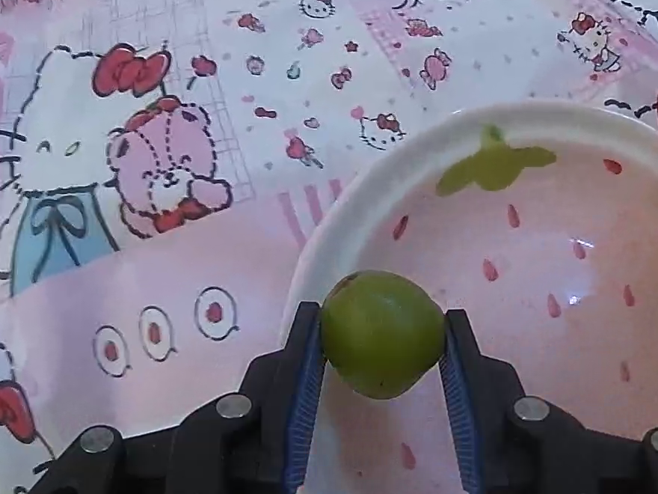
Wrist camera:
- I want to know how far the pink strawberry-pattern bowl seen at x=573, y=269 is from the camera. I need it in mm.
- around 169 mm
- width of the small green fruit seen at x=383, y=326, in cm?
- around 2.9 cm
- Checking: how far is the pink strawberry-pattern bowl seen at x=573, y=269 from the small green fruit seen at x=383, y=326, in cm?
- around 10.1 cm
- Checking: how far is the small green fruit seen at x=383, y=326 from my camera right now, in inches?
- around 4.0 in
